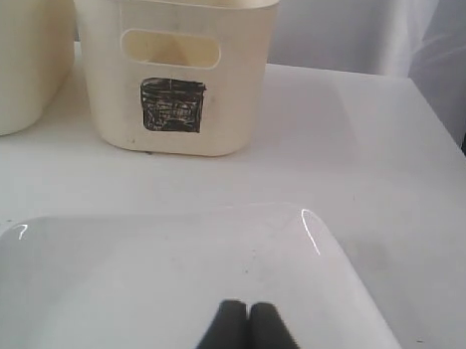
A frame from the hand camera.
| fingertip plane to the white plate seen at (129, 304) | 192 mm |
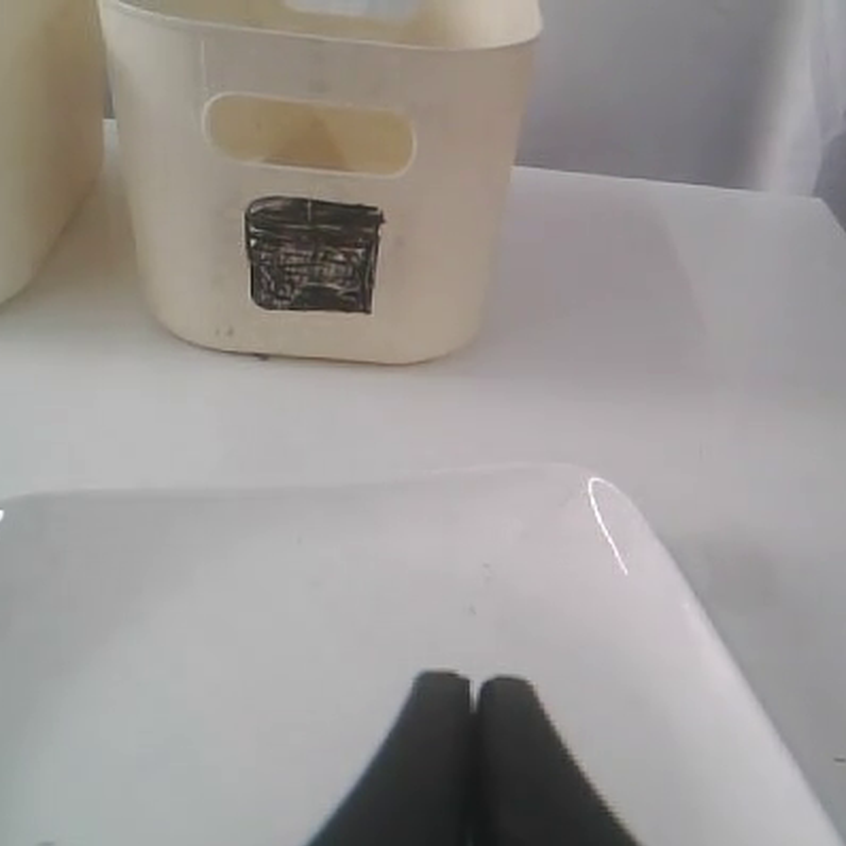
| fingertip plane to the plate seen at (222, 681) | 192 mm |
